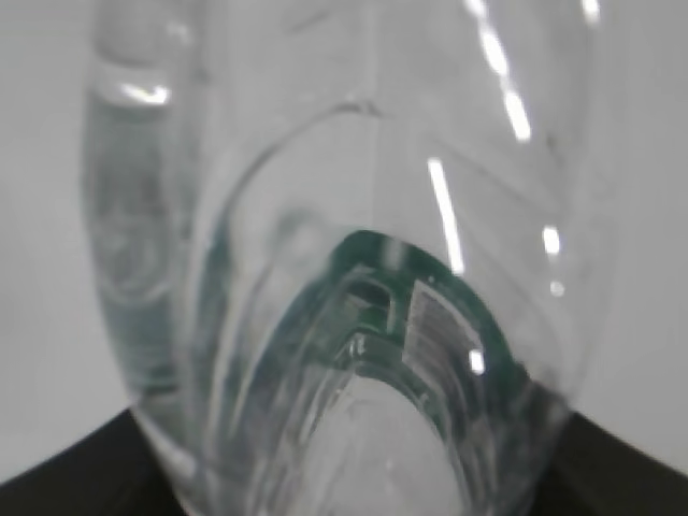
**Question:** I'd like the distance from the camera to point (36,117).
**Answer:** 260 mm

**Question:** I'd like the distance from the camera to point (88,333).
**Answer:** 335 mm

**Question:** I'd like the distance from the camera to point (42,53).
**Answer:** 256 mm

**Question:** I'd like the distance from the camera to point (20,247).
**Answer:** 266 mm

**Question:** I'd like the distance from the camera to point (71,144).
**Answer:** 288 mm

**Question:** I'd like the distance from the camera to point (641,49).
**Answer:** 271 mm

